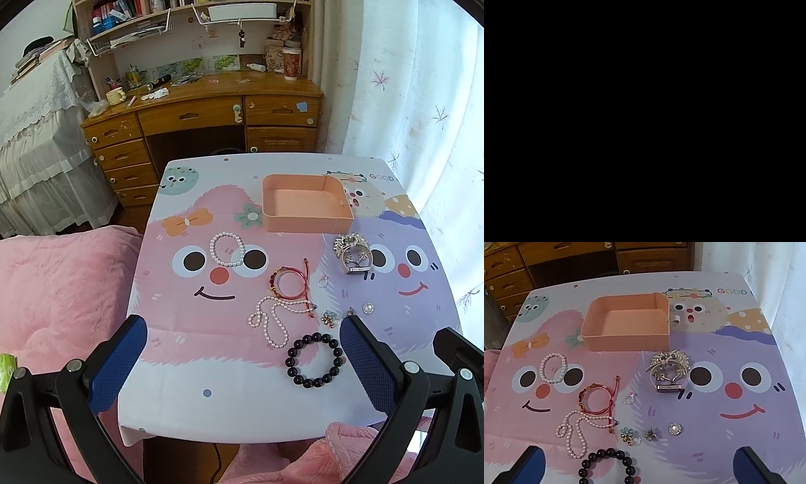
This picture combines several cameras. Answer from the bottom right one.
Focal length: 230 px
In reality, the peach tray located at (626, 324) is 0.188m wide.
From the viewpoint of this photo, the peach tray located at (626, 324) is 0.494m away.
